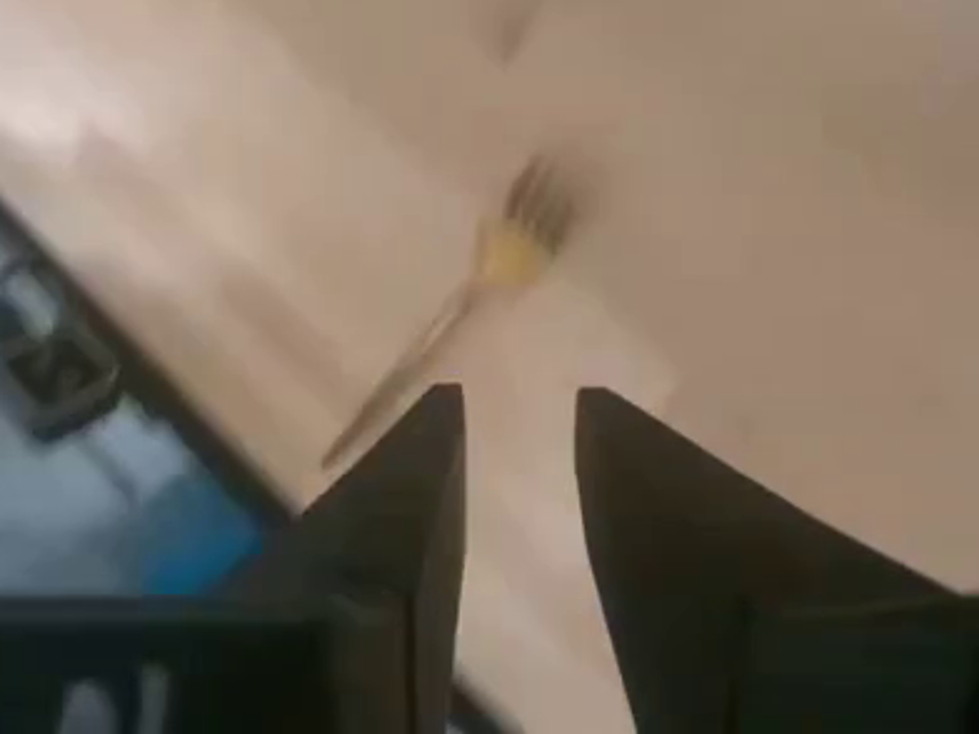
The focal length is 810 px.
[INFO] fingertips to the gold fork along approach axis (centimetres): 14.9
